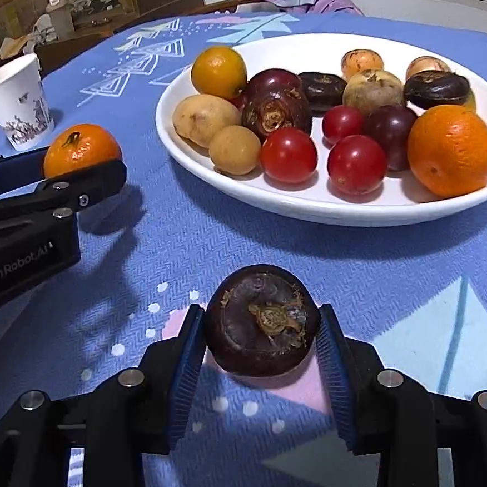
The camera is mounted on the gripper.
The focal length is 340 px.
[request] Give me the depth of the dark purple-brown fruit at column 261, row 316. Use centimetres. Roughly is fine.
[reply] Around 11cm.
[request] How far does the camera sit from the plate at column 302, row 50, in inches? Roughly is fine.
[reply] The plate at column 302, row 50 sits about 12in away.
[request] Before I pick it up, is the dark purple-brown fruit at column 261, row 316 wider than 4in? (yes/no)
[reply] No.
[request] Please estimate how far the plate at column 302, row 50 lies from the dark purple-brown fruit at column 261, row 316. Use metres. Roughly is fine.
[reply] Somewhere around 0.28m.
